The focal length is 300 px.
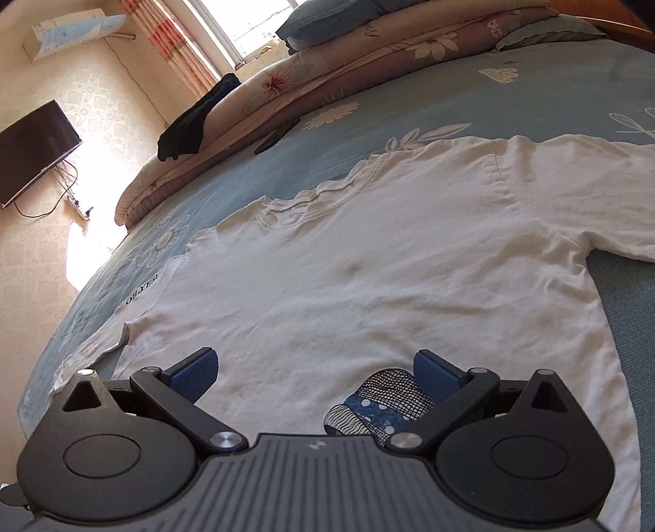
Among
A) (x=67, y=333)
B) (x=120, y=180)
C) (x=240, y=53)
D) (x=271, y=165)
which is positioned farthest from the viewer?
(x=240, y=53)

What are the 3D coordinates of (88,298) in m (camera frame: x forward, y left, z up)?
(0.767, 0.724, -0.053)

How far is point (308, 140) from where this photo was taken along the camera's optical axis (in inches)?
21.89

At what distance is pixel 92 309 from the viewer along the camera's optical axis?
24.60 inches

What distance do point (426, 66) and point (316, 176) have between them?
1.923 ft

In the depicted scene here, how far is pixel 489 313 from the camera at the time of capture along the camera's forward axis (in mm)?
144

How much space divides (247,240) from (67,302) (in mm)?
1658

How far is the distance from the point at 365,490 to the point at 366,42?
921 millimetres

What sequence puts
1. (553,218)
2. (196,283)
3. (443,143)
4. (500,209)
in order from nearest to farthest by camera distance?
(553,218)
(500,209)
(443,143)
(196,283)

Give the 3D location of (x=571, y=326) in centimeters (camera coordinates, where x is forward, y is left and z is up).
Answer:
(11.0, -12.5, -2.2)

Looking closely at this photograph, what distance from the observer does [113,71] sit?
1675 millimetres

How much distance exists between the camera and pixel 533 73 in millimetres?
327

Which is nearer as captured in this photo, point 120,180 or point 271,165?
point 271,165

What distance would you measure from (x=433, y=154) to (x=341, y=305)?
19.8 cm

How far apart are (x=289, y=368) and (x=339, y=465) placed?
14.6 cm

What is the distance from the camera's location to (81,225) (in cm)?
145.9

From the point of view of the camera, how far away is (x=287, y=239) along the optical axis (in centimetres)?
31.9

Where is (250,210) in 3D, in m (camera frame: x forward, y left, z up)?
(0.420, 0.095, 0.101)

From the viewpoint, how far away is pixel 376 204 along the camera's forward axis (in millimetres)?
278

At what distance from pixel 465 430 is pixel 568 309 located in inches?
4.49

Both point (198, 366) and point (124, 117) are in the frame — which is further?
point (124, 117)

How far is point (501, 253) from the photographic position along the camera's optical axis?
163 millimetres

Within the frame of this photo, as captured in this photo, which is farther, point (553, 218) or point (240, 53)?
point (240, 53)
